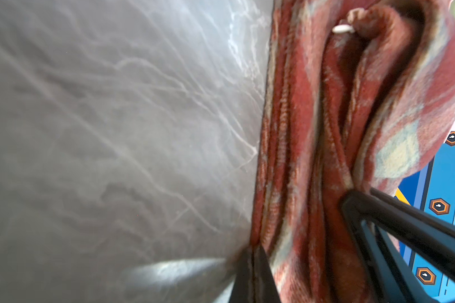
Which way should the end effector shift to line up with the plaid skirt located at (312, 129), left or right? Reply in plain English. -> Looks like right.
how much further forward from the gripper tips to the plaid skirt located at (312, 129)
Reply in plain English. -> That'd be 0.029m.
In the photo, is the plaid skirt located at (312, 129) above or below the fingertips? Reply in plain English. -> The plaid skirt located at (312, 129) appears above the fingertips in the photo.
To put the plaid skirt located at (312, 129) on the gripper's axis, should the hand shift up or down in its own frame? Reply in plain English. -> Shift up.
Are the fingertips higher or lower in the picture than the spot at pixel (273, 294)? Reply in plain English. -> The fingertips are higher in the picture.
